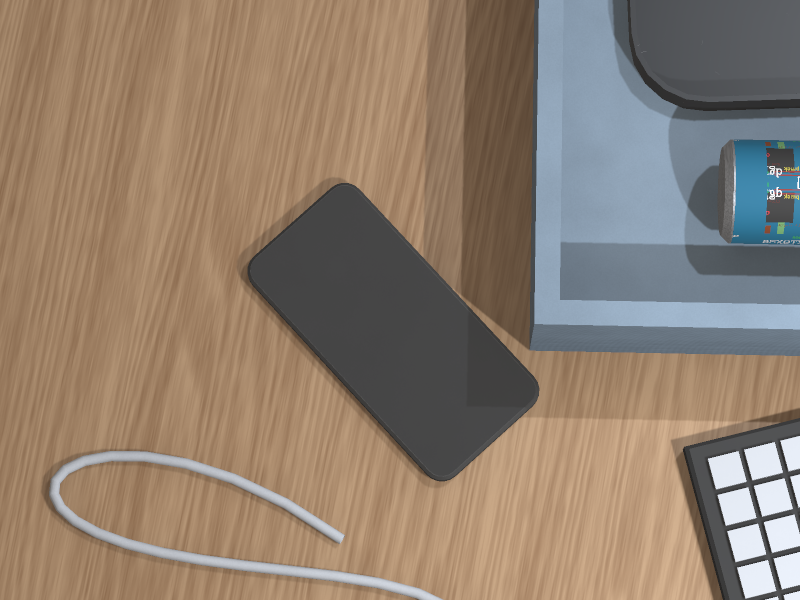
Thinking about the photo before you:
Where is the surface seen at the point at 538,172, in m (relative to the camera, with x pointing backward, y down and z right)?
(-1.734, -0.063, 0.069)

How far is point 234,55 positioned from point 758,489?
1.162 feet

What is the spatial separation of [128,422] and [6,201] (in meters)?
0.133

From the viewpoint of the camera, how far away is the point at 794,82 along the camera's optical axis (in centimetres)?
181.4

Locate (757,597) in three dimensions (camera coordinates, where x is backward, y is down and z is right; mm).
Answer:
(-1755, 150, 180)

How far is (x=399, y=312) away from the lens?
178.9cm

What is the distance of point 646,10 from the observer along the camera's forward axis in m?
1.821

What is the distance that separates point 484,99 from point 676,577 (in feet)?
0.879

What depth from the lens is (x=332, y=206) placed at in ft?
5.905

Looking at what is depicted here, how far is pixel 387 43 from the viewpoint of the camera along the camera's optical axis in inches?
71.84

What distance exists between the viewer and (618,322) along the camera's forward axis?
1720mm

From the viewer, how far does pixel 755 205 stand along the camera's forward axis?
69.02 inches

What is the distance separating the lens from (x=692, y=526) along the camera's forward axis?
1.776 metres

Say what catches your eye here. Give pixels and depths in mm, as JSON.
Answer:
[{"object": "phone", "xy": [393, 331], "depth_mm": 1787}]

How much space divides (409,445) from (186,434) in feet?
0.376
